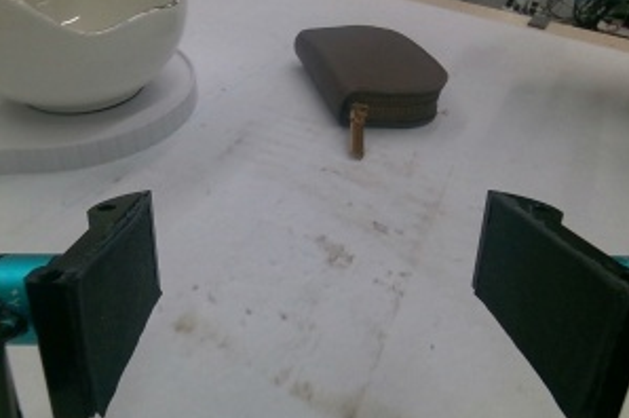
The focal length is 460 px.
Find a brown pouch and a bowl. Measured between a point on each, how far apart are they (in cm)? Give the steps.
Brown pouch: at (370, 68), depth ≈ 30.6 cm
Bowl: at (60, 30), depth ≈ 20.8 cm
Offset across the image ≈ 16.2 cm
Depth offset = 30.6 - 20.8 = 9.8 cm
Straight-line distance = √(offset across the image² + depth offset²) = √(16.2² + 9.8²) = 18.9 cm
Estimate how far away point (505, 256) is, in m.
0.097
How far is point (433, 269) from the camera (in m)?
0.211
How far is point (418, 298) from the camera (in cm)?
19.8
